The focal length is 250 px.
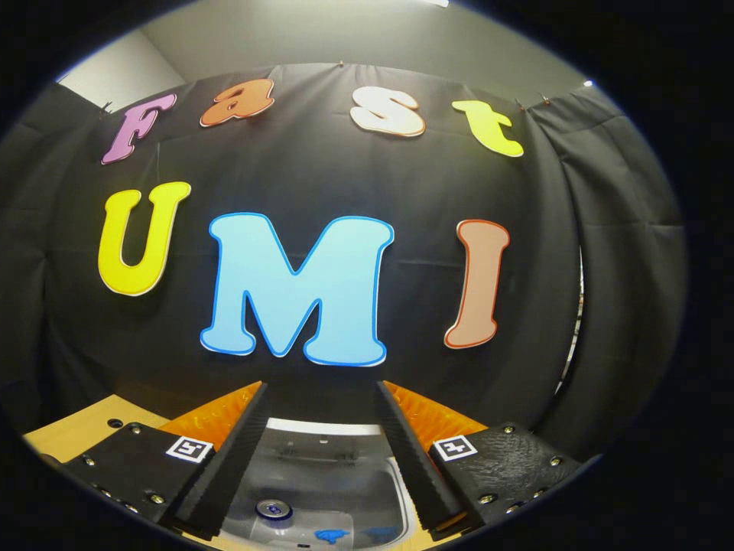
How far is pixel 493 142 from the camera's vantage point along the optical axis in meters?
0.492

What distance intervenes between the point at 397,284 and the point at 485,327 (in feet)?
0.783

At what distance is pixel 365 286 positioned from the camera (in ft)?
1.332

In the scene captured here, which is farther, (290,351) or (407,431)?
(290,351)

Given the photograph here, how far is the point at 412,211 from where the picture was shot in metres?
0.442

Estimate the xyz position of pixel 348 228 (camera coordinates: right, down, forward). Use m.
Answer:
(-0.031, -0.093, 0.414)

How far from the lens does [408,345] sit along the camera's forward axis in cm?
43.7

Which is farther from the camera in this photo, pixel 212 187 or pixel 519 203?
pixel 519 203

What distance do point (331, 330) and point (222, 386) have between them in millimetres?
282

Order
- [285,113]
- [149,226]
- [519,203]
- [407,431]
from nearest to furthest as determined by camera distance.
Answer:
[407,431]
[149,226]
[285,113]
[519,203]

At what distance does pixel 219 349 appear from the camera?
36.9 cm

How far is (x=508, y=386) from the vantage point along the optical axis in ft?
1.616

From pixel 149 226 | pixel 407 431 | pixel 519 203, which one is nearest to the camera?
pixel 407 431

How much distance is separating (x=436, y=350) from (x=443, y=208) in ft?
1.034

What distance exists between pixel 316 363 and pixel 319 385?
2.20 inches

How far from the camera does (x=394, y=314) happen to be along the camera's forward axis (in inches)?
16.72

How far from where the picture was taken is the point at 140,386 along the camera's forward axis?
0.360 meters

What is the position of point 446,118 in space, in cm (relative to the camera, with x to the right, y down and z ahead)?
(23.4, -46.0, 48.6)

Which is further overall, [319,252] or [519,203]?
[519,203]

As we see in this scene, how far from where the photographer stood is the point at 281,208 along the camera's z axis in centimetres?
40.8

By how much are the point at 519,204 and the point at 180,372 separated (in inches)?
35.53

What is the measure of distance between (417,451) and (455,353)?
1.474 ft

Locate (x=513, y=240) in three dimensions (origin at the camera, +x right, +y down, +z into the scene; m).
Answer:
(0.341, -0.091, 0.482)
